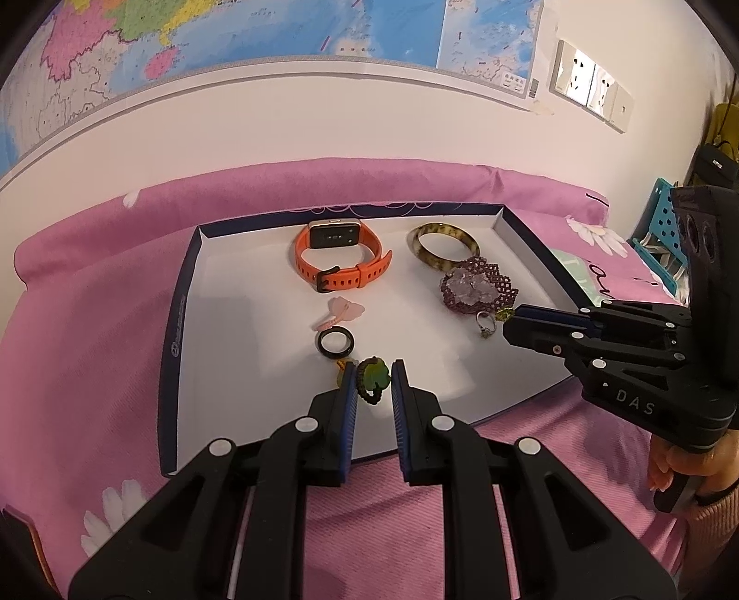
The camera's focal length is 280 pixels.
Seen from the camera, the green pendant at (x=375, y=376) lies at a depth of 12.0 cm.
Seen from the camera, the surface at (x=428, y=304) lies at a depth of 20.1 cm.
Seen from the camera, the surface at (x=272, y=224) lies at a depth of 21.4 cm.
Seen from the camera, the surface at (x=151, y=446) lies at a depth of 10.6 cm.
